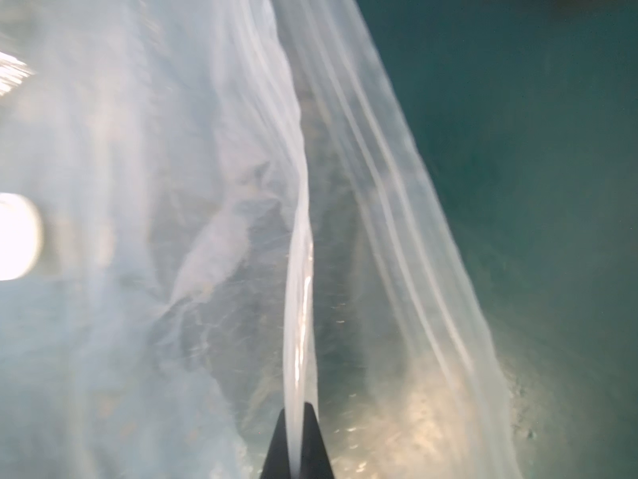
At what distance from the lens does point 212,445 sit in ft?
0.47

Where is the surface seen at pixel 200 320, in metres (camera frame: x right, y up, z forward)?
(-0.067, -0.043, 0.145)

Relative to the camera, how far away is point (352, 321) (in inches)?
5.46

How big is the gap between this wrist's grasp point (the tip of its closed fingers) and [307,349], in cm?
4.6

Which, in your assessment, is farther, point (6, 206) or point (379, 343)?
point (6, 206)

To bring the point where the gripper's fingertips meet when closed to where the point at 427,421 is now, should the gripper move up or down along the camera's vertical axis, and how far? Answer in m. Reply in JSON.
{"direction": "down", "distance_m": 0.030}

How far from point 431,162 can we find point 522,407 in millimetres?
113

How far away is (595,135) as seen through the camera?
0.13 m

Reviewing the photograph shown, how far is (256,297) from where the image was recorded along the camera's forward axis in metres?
0.14

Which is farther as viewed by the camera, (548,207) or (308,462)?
(548,207)

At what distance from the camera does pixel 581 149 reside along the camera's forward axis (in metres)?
0.13

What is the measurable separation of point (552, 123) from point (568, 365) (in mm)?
102

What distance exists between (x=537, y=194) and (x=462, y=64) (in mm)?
69

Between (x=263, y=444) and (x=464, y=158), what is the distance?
0.17 metres

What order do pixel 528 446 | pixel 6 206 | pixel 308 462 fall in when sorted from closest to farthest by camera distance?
pixel 308 462
pixel 528 446
pixel 6 206

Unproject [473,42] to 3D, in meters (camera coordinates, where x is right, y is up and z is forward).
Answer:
(0.075, 0.091, 0.141)

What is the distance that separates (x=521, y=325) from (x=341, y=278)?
8.3 centimetres

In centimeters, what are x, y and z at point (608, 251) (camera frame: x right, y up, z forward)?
(12.5, -0.5, 12.8)

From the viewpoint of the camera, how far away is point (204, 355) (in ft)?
0.48

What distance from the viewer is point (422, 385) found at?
0.438ft

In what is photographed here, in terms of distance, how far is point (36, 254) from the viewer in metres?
0.16

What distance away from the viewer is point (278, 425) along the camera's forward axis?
3.06 inches

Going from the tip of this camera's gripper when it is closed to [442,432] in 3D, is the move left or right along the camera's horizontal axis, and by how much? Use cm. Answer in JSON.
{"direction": "right", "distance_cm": 6.7}

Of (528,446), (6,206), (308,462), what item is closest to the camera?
(308,462)

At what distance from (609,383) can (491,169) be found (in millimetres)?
99

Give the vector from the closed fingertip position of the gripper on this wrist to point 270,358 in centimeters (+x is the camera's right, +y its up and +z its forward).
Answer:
(-1.8, -0.8, 4.8)

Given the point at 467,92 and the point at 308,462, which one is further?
the point at 467,92
